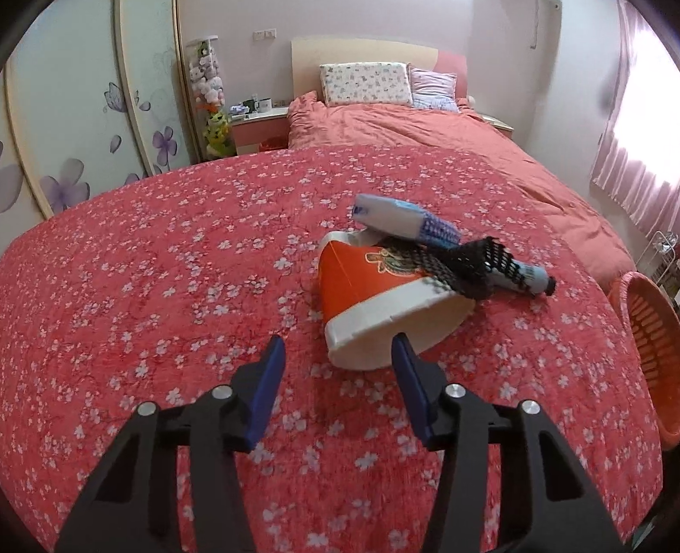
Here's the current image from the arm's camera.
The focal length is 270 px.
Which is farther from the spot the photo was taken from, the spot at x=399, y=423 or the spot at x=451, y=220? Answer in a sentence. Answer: Ranking the spot at x=399, y=423 and the spot at x=451, y=220 by depth, the farther comes out as the spot at x=451, y=220.
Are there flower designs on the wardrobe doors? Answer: Yes, purple ones.
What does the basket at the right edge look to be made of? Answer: It looks like plastic.
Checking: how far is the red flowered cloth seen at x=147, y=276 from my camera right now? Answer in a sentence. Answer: Looking through the camera, the red flowered cloth seen at x=147, y=276 is about 19.2cm away.
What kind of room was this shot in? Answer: It's a bedroom, with a made-up bed against the far wall.
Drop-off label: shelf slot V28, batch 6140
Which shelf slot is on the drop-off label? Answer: V28
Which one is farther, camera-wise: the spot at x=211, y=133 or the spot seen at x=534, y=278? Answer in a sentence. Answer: Between the spot at x=211, y=133 and the spot seen at x=534, y=278, the object deeper in the scene is the spot at x=211, y=133.
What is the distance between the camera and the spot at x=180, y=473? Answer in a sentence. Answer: The spot at x=180, y=473 has a depth from the camera of 9.5cm.
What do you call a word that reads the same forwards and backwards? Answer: A palindrome
